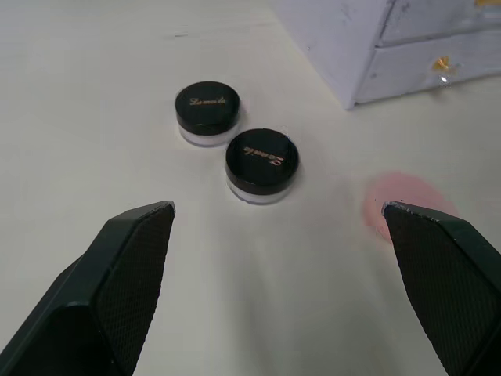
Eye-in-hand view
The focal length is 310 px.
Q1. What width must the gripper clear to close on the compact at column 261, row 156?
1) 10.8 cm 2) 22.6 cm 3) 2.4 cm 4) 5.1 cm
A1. 4

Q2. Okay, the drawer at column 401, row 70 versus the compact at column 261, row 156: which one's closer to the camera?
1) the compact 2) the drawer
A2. 1

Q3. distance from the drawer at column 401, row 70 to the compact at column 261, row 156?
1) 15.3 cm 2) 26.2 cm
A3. 1

